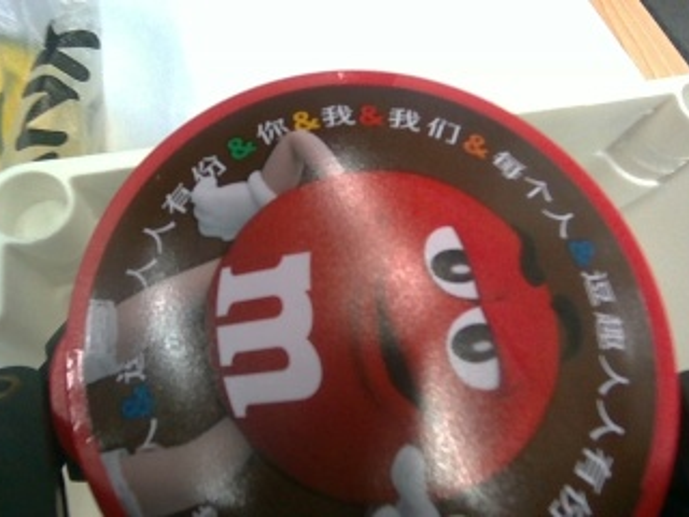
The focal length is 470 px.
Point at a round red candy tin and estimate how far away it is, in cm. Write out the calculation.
Pixel: (367, 339)
Edges: (74, 294), (655, 294)
Apparent size = 655 - 74 = 581 px
Physical size ~ 5.6 cm
Distance = focal length * physical size / apparent size = 470 * 5.6 / 581 = 4.5 cm
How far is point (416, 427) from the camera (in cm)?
4.1
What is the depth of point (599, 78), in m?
0.236
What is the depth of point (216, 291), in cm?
4.5
